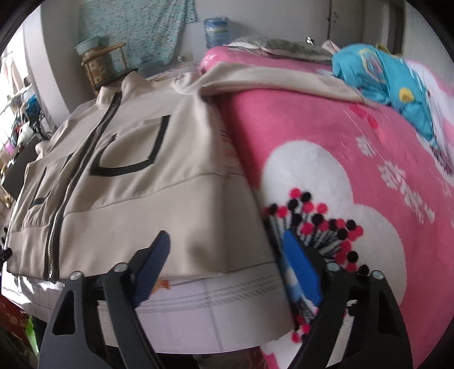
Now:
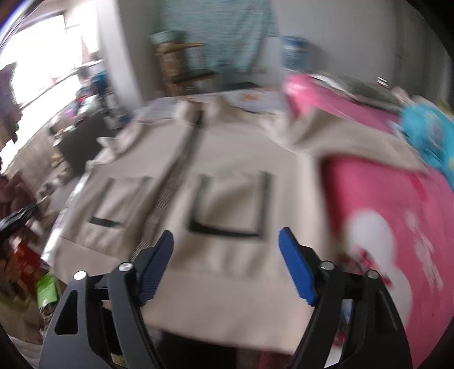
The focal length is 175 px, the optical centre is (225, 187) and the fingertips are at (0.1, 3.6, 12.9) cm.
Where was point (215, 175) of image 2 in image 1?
[122, 131]
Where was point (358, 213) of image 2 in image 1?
[286, 147]
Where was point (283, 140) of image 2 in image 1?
[185, 90]
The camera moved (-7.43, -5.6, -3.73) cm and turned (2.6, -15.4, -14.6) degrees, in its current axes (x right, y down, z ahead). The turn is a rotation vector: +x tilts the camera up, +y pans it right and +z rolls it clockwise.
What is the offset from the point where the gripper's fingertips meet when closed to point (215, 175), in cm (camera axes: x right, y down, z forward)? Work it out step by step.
Match in image 1: (122, 131)
Lens distortion: too large to triangulate
Depth ≈ 30.4 cm
Right of the camera = (x - centre x) × depth / focal length = (215 - 225) × 30.4 / 175 = -1.7 cm
Down from the camera = (y - centre y) × depth / focal length = (175 - 187) × 30.4 / 175 = -2.1 cm
From the fingertips = (right, down, depth) - fingertips = (-1.7, -2.1, 30.4) - (0.1, 3.6, 12.9) = (-1.8, -5.7, 17.5) cm
Would the fingertips close on that exact spot? no
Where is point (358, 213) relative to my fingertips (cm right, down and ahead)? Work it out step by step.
Match in image 1: (286, 147)
Lens distortion: too large to triangulate
Depth ≈ 19.9 cm
Right of the camera ≈ 19.5 cm
Down from the camera ≈ 3.8 cm
From the fingertips = (right, down, depth) - fingertips = (19.5, 3.8, 19.9) - (0.1, 3.6, 12.9) = (19.4, 0.2, 7.0) cm
Would the fingertips close on that exact spot? no
